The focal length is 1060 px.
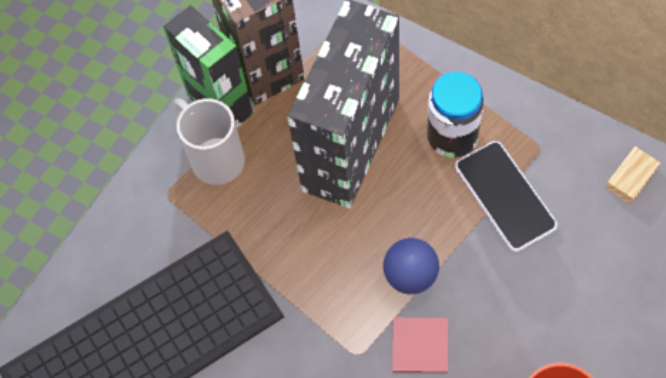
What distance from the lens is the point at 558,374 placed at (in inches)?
44.50

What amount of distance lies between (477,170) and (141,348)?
45.6cm

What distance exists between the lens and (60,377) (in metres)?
1.232

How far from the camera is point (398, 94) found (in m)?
1.360

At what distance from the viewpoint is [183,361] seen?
1.231m

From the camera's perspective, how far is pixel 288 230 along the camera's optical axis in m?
1.310

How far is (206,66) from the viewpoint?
1222 millimetres

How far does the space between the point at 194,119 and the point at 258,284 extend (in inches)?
8.55

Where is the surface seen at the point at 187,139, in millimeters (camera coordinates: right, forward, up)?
(-178, 1312, 62)

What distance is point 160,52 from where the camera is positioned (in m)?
2.332

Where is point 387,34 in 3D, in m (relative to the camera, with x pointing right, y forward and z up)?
(0.061, 1.188, 0.174)

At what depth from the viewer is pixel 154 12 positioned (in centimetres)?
237.7

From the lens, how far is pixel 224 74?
125.8 cm

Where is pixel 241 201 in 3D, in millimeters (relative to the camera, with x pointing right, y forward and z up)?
(-113, 1329, -16)
